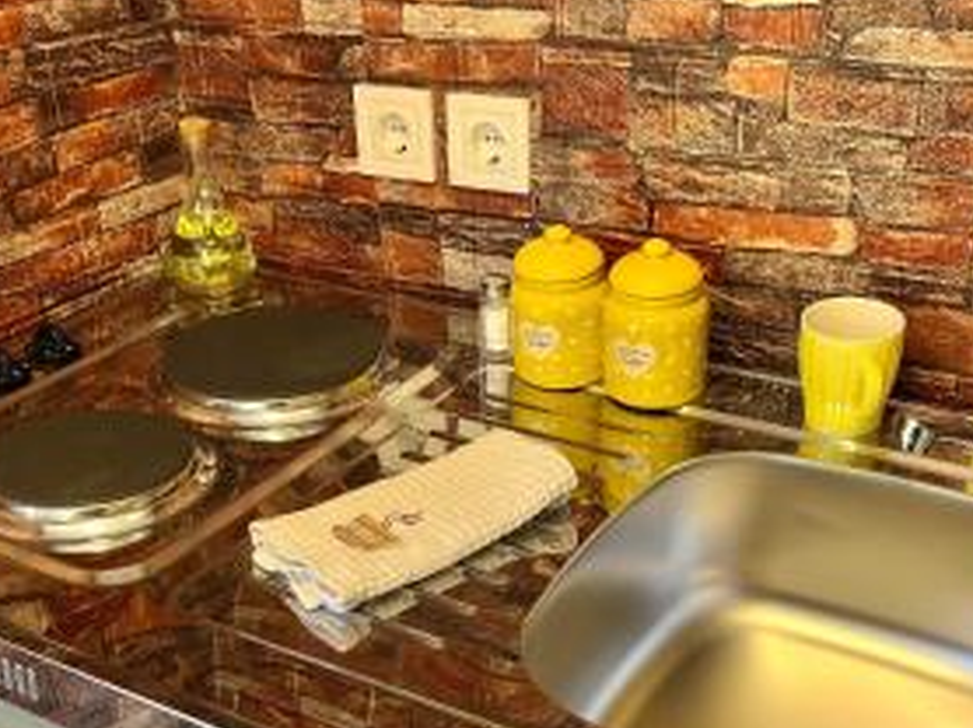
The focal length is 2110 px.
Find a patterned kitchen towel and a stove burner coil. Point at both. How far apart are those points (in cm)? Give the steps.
Patterned kitchen towel: at (411, 519), depth ~ 147.3 cm
Stove burner coil: at (92, 474), depth ~ 152.2 cm
Gap in the image plane ~ 23.4 cm
Depth gap = 152.2 - 147.3 = 4.9 cm
Straight-line distance = sqrt(gap in the image plane**2 + depth gap**2) = sqrt(23.4**2 + 4.9**2) = 23.9 cm
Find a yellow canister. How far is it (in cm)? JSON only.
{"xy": [656, 327], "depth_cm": 159.7}
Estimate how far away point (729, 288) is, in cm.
167.0
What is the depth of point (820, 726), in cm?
153.3
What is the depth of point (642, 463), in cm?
158.0
